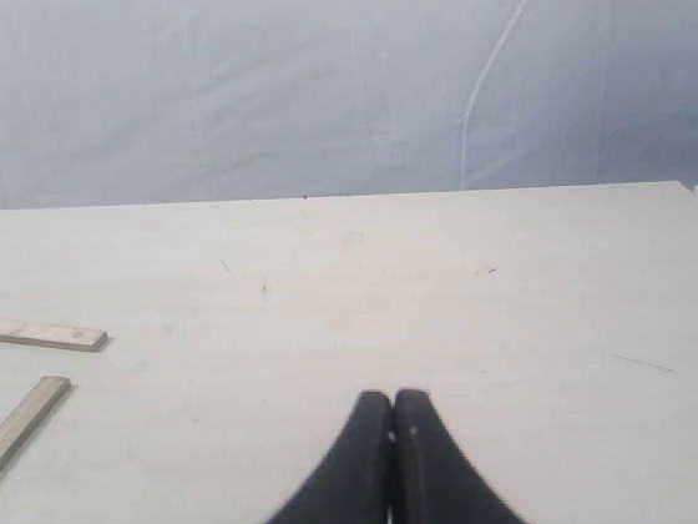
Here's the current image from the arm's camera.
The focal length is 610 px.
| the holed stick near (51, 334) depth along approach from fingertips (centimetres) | 32.8 |
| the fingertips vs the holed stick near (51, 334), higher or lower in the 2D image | lower |
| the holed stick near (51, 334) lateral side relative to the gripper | left |
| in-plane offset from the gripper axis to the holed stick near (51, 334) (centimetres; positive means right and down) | [-25.9, 13.6] |
